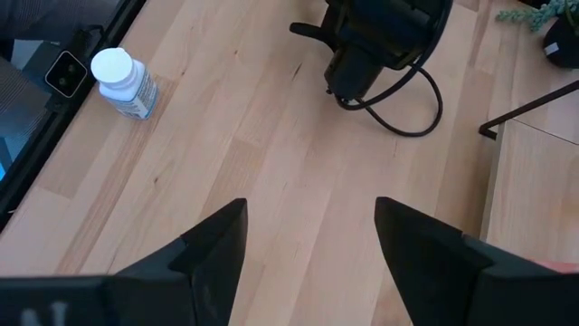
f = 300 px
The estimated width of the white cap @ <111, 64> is 4 centimeters.
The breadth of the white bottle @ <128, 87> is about 5 centimeters.
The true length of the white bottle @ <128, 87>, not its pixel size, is 8 centimeters.
